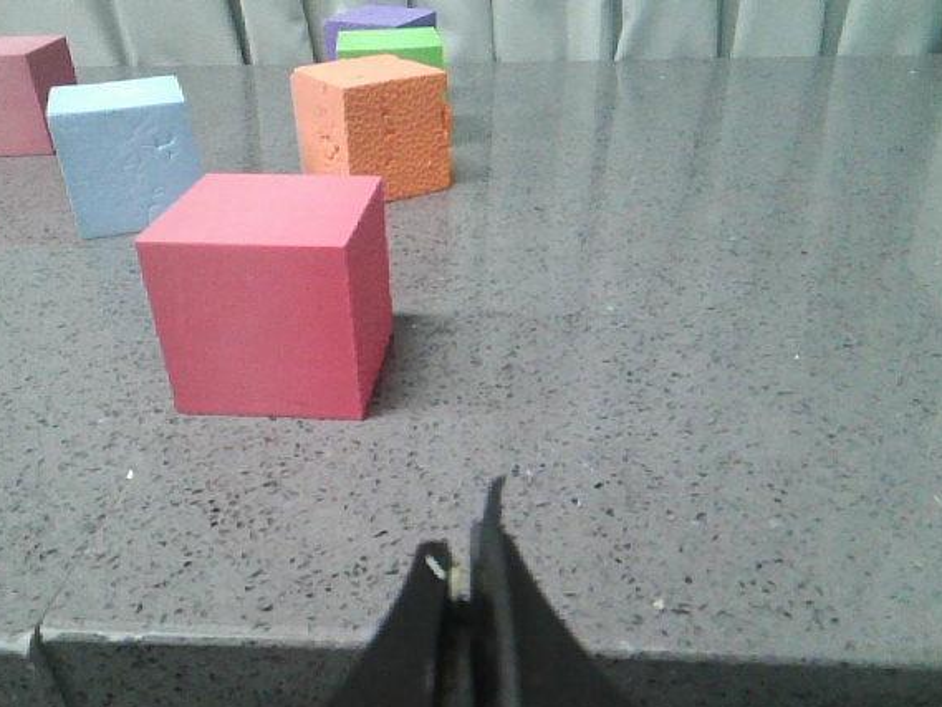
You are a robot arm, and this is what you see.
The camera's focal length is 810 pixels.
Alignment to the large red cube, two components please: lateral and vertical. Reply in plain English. 6 cm to the left and 1 cm up.
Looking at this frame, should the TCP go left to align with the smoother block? Yes.
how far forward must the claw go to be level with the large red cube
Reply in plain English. Around 13 cm forward.
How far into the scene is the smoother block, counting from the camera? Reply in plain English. That's 39 cm.
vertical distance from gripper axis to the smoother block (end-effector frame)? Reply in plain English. Jog 3 cm up.
